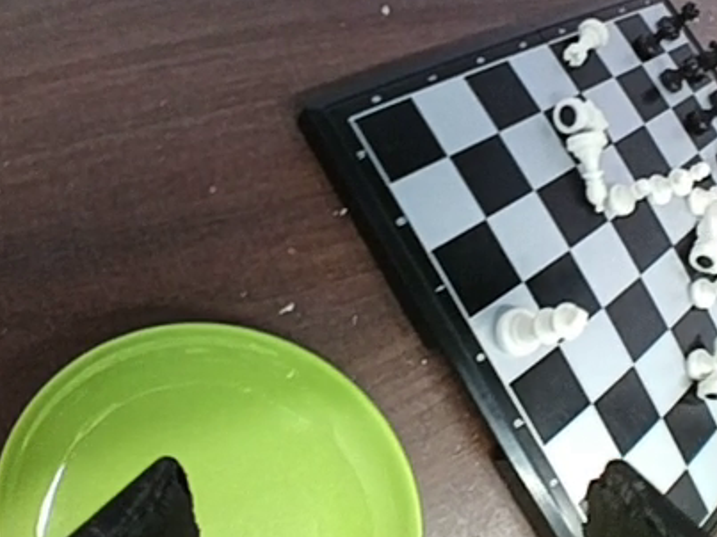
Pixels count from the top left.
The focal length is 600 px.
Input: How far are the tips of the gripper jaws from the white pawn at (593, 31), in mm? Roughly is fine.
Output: 277 mm
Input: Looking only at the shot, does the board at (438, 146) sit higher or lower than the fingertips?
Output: higher
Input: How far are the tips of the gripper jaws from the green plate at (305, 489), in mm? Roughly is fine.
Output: 126 mm
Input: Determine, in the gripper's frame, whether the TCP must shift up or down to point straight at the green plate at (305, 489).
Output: down
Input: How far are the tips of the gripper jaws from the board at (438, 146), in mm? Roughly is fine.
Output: 181 mm
